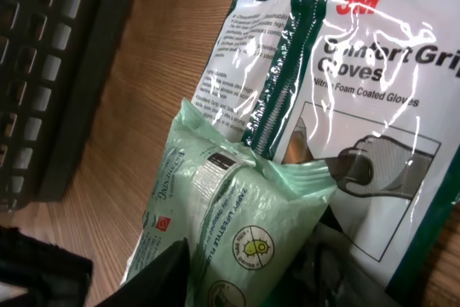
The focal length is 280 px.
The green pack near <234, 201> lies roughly 2 cm from the fingertips.
